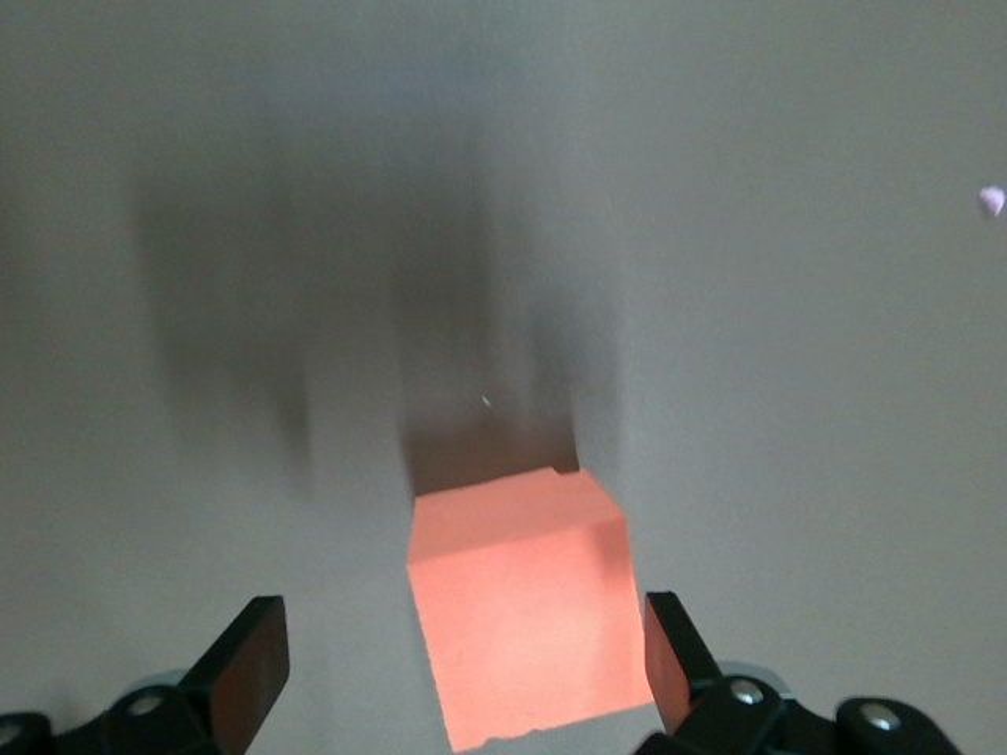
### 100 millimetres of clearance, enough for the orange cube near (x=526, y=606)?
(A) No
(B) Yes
B

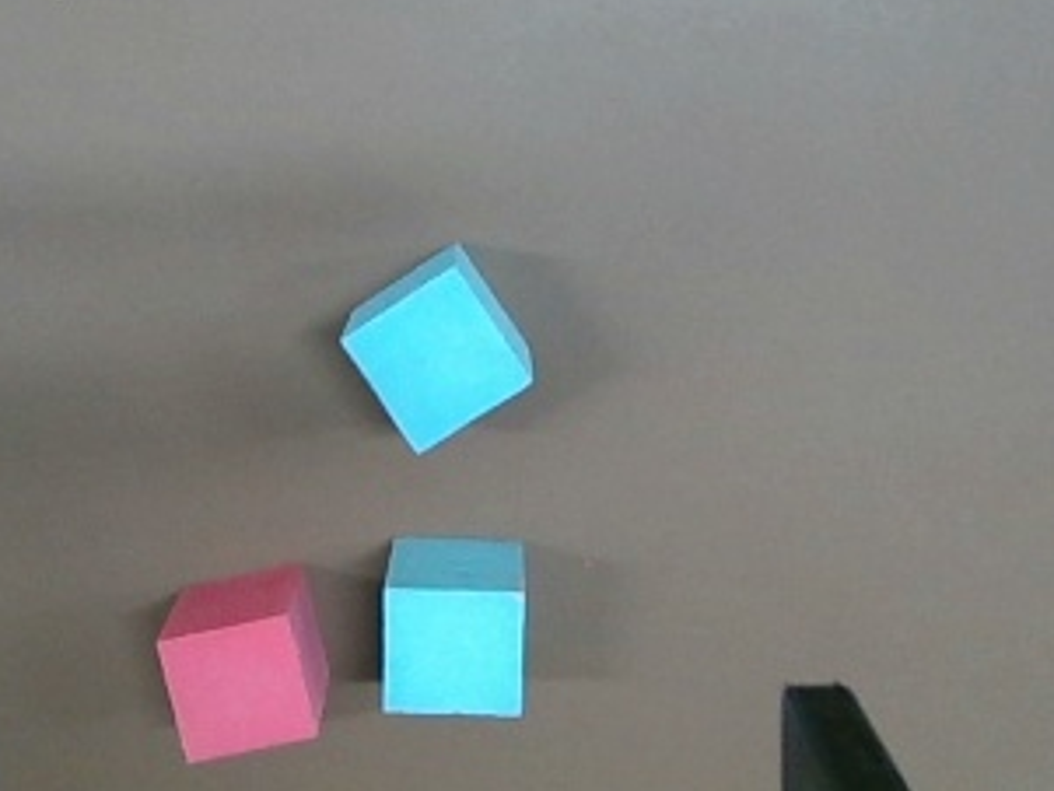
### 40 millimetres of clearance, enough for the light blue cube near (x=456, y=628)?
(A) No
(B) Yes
A

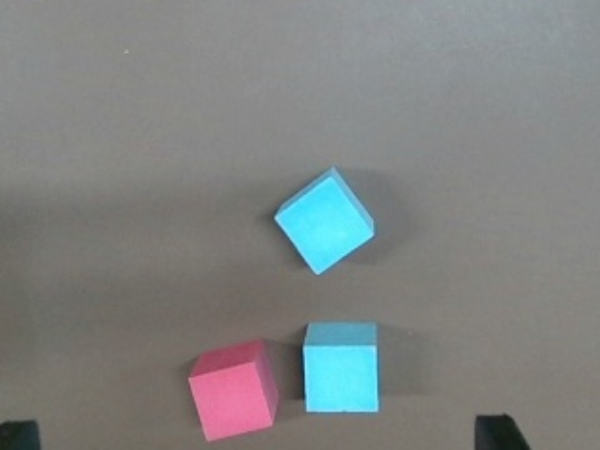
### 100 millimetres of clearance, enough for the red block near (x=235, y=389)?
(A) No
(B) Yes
B

